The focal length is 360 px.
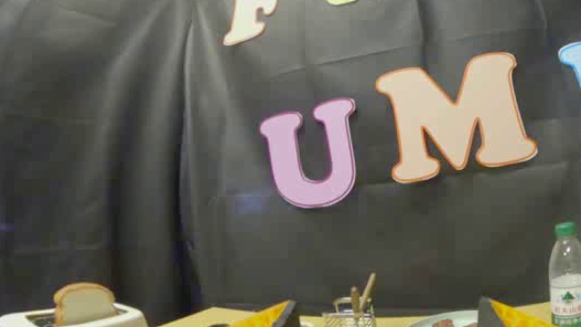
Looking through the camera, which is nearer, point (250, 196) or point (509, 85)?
point (509, 85)

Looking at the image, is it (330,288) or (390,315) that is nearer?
(390,315)

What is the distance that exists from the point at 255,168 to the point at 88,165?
1.713 ft

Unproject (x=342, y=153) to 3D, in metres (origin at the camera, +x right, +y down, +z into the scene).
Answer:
(0.136, -0.032, 0.951)

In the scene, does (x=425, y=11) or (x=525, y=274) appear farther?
(x=425, y=11)

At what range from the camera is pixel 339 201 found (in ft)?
3.091

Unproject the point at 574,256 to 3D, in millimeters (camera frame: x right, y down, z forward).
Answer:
(382, 154, 370)

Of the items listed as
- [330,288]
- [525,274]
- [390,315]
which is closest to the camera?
[525,274]

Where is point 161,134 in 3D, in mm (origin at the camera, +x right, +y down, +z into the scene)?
(-448, -111, 1185)

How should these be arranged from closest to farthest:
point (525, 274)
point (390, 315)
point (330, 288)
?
1. point (525, 274)
2. point (390, 315)
3. point (330, 288)

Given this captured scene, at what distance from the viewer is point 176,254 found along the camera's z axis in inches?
44.49

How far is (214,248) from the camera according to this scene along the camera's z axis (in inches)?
44.26

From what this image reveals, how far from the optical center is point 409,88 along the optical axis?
0.870 meters

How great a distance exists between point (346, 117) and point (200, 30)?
75.8cm

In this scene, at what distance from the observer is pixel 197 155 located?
3.899ft

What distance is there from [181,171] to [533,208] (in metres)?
1.067

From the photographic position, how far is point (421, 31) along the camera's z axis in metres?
0.871

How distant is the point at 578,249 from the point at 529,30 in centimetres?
67.2

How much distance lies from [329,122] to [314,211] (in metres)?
0.281

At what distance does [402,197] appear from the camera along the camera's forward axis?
85.3 centimetres

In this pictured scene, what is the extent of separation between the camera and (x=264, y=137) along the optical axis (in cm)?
109.6

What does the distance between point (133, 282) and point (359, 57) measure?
3.317 feet

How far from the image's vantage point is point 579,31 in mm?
638
